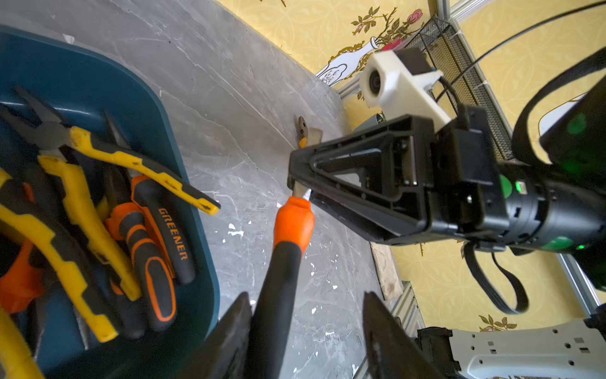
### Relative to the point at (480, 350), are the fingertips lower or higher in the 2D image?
higher

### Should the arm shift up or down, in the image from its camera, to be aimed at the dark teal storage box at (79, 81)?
up

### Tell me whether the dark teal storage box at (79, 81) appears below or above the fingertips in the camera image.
above

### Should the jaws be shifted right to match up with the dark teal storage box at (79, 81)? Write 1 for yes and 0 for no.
0

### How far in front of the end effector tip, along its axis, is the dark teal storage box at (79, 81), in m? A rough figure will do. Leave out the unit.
0.13

